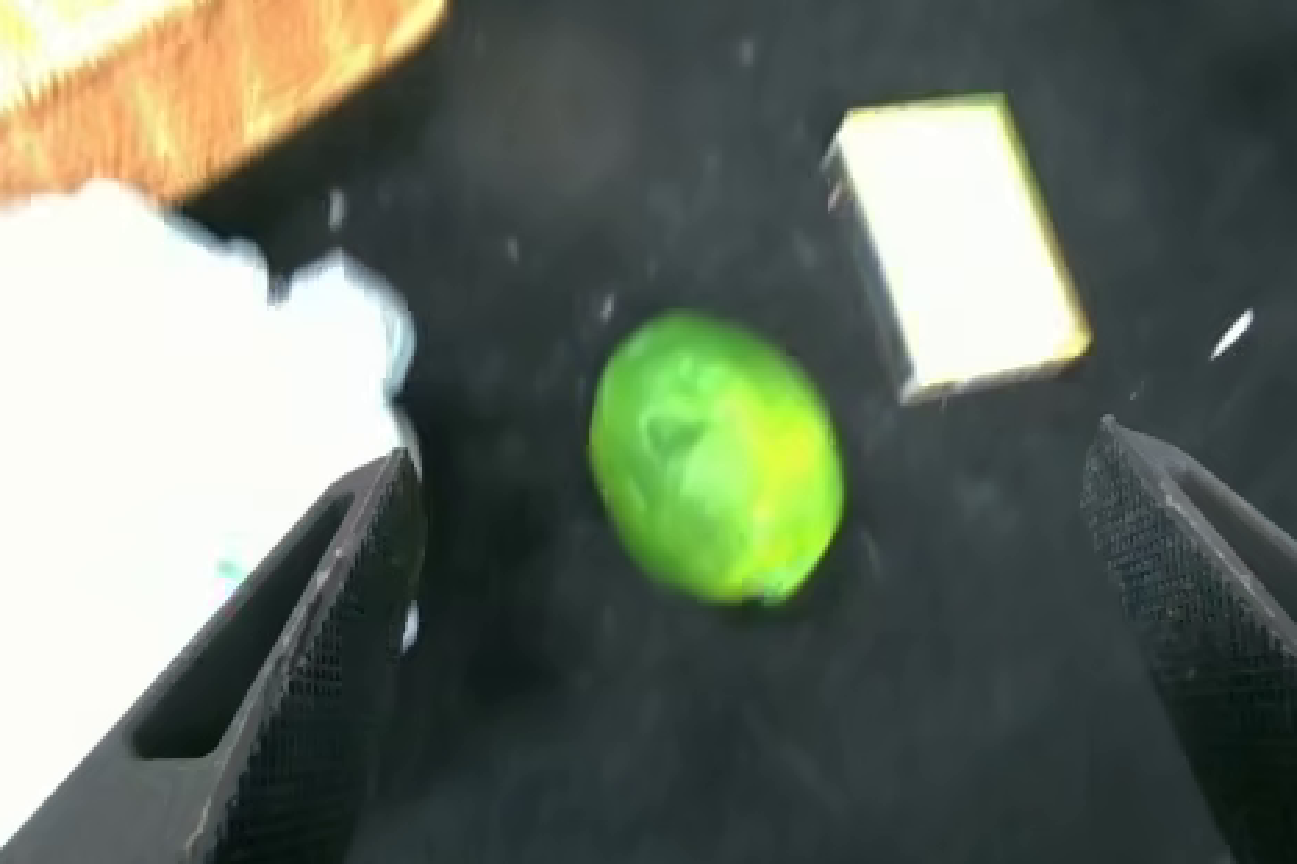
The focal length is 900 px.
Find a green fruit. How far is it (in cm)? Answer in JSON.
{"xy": [712, 445], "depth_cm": 22.3}
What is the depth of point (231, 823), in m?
0.07
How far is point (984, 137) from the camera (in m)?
0.32
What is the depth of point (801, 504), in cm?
22.9
